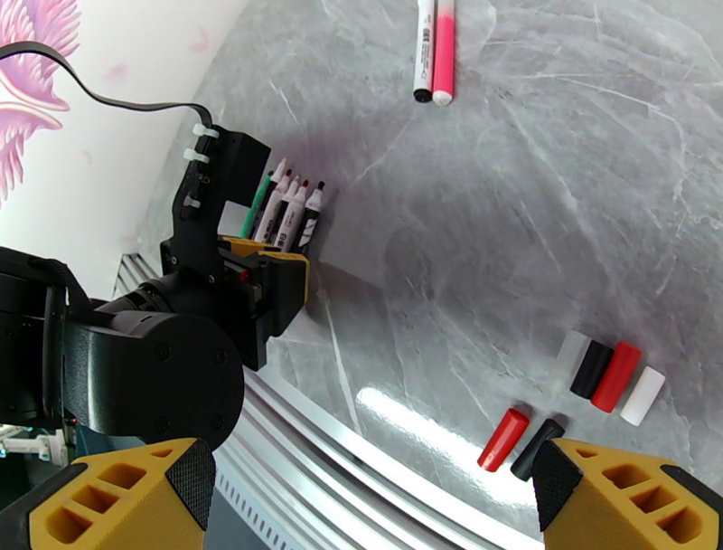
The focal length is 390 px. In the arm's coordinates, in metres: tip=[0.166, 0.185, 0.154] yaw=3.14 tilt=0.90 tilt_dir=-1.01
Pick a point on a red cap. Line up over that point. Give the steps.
Red cap: pixel (515, 422)
Spot straight below the gripper: (510, 409)
Gap right in the picture ≈ 0.005 m
Gap up in the picture ≈ -0.007 m
Picture right, in the arm's axes = (cos(yaw), sin(yaw)) = (cos(3.14), sin(3.14)) = (-1.000, 0.002)
Picture up, in the arm's axes = (-sin(yaw), cos(yaw)) = (-0.002, -1.000)
Move = gap right × picture right + gap up × picture up = 0.005 × (-1.000, 0.002) + (-0.007) × (-0.002, -1.000) = (-0.005, 0.007) m
New position = tip + move = (0.166, 0.185) + (-0.005, 0.007) = (0.161, 0.192) m
Distance to move = √((-0.005)² + 0.007²) = 0.009 m
Lined up to begin with (within 0.02 m)? 0.009 < 0.02, so yes
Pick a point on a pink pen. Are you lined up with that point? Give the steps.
Pink pen: pixel (443, 89)
Spot straight below the gripper: (510, 409)
Gap right in the picture ≈ -0.022 m
Gap up in the picture ≈ 0.230 m
Picture right, in the arm's axes = (cos(yaw), sin(yaw)) = (cos(3.14), sin(3.14)) = (-1.000, 0.002)
Picture up, in the arm's axes = (-sin(yaw), cos(yaw)) = (-0.002, -1.000)
Move = gap right × picture right + gap up × picture up = -0.022 × (-1.000, 0.002) + 0.230 × (-0.002, -1.000) = (0.022, -0.230) m
New position = tip + move = (0.166, 0.185) + (0.022, -0.230) = (0.188, -0.045) m
Distance to move = √(0.022² + (-0.230)²) = 0.231 m
Lined up (within 0.02 m)? 0.231 ≥ 0.02, so no
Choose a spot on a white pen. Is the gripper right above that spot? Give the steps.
White pen: pixel (289, 224)
Spot straight below the gripper: (510, 409)
Gap right in the picture ≈ -0.178 m
Gap up in the picture ≈ 0.153 m
Picture right, in the arm's axes = (cos(yaw), sin(yaw)) = (cos(3.14), sin(3.14)) = (-1.000, 0.002)
Picture up, in the arm's axes = (-sin(yaw), cos(yaw)) = (-0.002, -1.000)
Move = gap right × picture right + gap up × picture up = -0.178 × (-1.000, 0.002) + 0.153 × (-0.002, -1.000) = (0.178, -0.153) m
New position = tip + move = (0.166, 0.185) + (0.178, -0.153) = (0.344, 0.032) m
Distance to move = √(0.178² + (-0.153)²) = 0.235 m
Lined up (within 0.02 m)? 0.235 ≥ 0.02, so no
